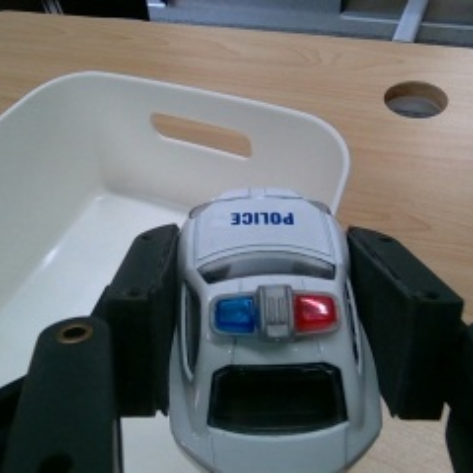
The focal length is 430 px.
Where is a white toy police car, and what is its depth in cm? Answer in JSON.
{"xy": [274, 395], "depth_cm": 7.8}
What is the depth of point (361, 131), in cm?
33.9
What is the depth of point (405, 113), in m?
0.356
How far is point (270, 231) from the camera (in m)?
0.089
